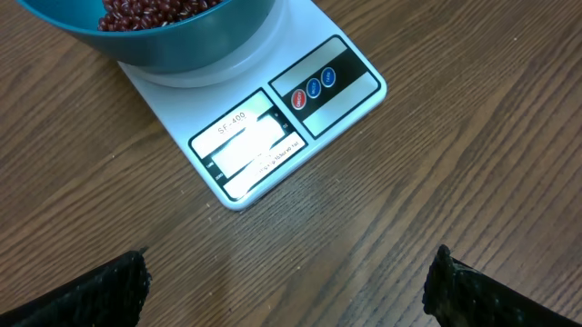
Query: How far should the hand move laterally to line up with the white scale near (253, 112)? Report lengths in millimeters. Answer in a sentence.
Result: The horizontal offset in the image from the tool tip to the white scale near (253, 112) is 28 mm left.
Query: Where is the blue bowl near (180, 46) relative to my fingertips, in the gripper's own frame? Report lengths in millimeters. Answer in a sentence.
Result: Using the gripper's own axes, the move from the fingertips to the blue bowl near (180, 46) is 59 mm left, 59 mm up and 99 mm forward.
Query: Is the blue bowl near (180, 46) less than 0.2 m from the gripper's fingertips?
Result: yes
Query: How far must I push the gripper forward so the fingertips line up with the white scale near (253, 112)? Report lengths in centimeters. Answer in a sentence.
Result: The approach depth from the fingertips to the white scale near (253, 112) is about 13.9 cm.
